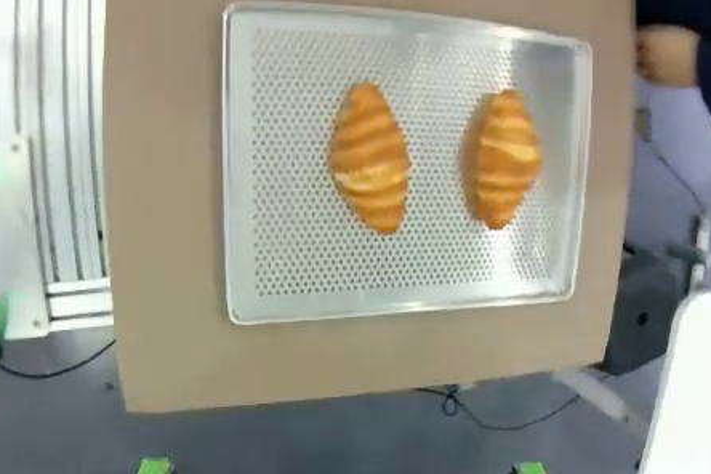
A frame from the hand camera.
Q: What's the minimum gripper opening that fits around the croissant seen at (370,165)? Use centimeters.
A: 7.1
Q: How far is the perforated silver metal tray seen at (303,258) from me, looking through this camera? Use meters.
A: 0.573
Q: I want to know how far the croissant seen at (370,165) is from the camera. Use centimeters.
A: 51.7
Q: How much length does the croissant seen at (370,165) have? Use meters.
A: 0.137
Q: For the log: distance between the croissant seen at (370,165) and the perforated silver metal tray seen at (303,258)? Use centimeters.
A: 11.7
